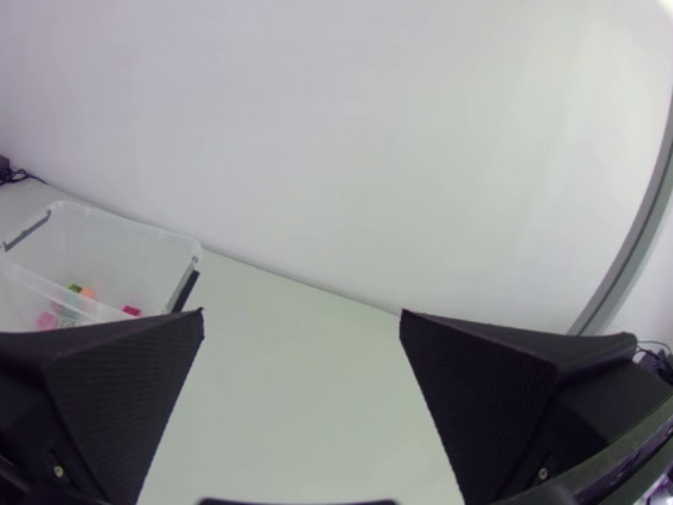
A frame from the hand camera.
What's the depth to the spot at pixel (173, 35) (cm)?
50.7 cm, roughly.
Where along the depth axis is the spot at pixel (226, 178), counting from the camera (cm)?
66.0 cm or so.
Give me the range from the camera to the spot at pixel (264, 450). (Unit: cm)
Around 37.0 cm.
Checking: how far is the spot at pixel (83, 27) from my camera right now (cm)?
About 46.8 cm.
